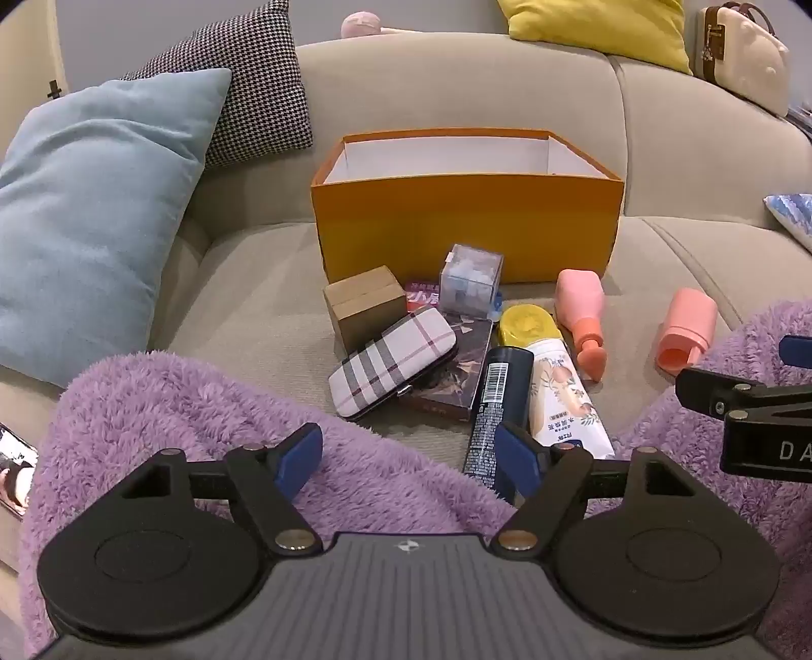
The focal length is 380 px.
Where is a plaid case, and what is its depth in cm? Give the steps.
Position in the image: (390, 363)
Edge pixels: (334, 404), (447, 323)
Size in the image = sqrt((447 - 334)**2 + (404 - 323)**2) = 139 px
Actual size ~ 10.4 cm
Distance = focal length * actual size / size in the image = 380 * 10.4 / 139 = 28.4 cm
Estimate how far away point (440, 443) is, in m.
0.26
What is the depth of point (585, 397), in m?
0.25
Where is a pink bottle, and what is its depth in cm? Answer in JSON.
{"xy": [584, 315], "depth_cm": 29.2}
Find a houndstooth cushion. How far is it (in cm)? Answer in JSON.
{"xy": [244, 87], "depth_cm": 39.6}
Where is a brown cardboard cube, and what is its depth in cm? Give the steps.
Position in the image: (364, 305)
Edge pixels: (331, 323), (405, 296)
Size in the image = sqrt((405 - 331)**2 + (323 - 296)**2) = 79 px
Actual size ~ 5.8 cm
Distance = focal length * actual size / size in the image = 380 * 5.8 / 79 = 27.9 cm
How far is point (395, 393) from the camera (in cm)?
26.8
